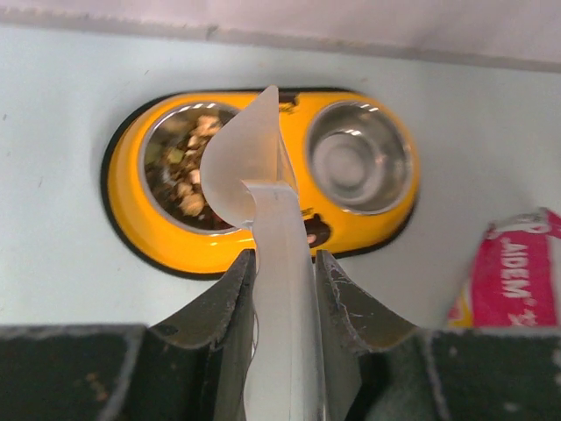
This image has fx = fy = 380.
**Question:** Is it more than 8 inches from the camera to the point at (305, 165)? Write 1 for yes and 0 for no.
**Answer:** 1

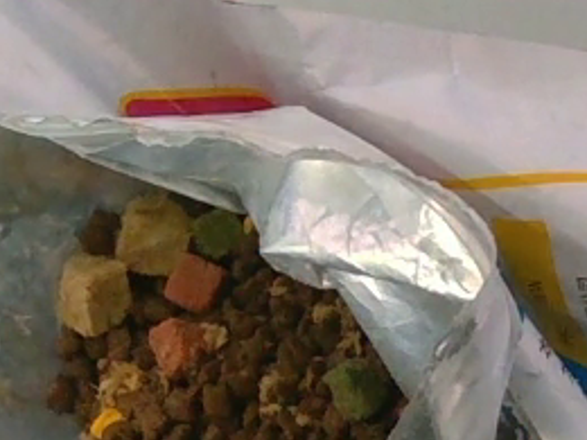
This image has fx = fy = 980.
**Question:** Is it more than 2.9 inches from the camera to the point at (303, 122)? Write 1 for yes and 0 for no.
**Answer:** 1

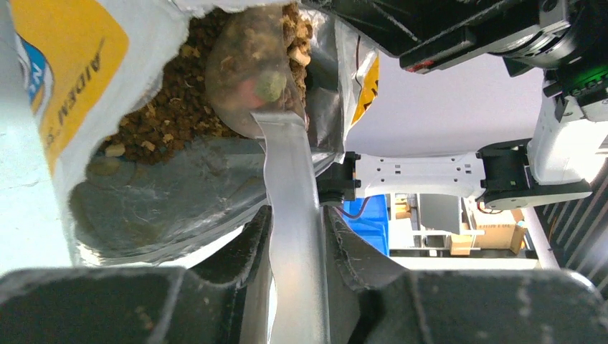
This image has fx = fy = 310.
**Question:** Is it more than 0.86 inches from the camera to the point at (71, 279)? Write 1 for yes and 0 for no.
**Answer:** 1

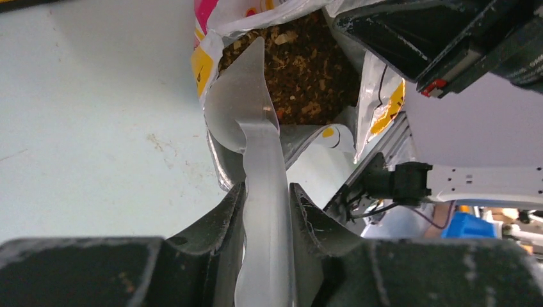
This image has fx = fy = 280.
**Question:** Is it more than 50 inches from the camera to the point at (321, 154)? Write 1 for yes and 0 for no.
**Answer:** 0

